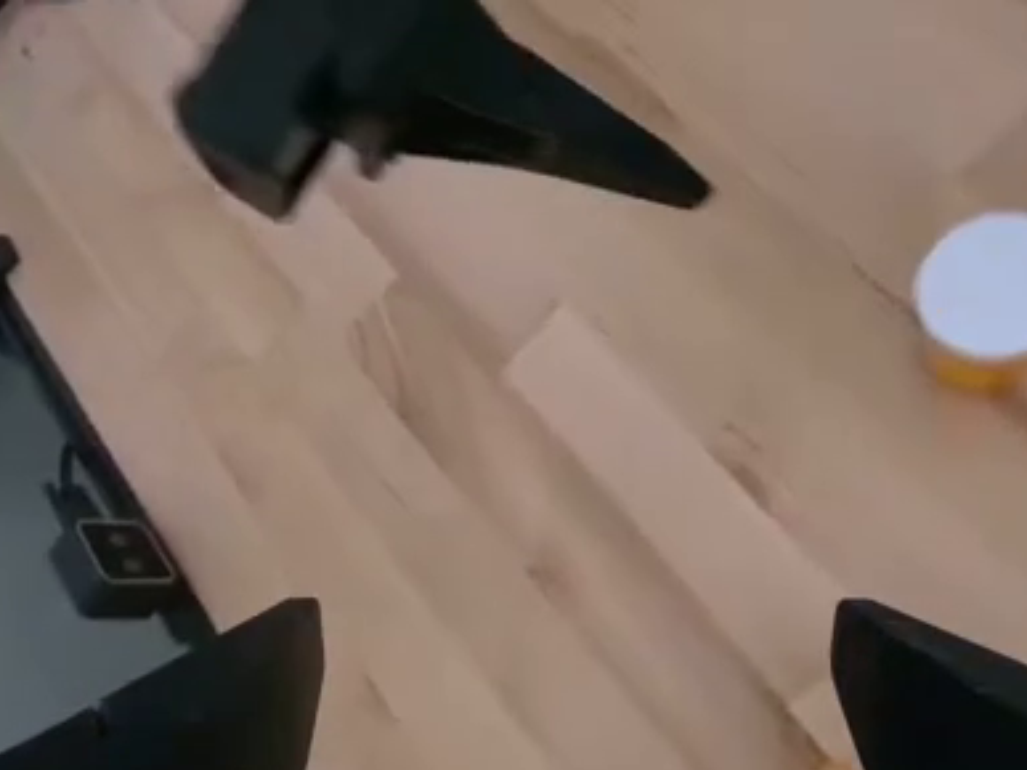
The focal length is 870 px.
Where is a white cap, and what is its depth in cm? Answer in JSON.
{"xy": [999, 282], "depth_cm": 25.7}
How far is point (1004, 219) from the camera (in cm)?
26.0
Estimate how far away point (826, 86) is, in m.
0.35
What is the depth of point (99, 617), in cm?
41.7
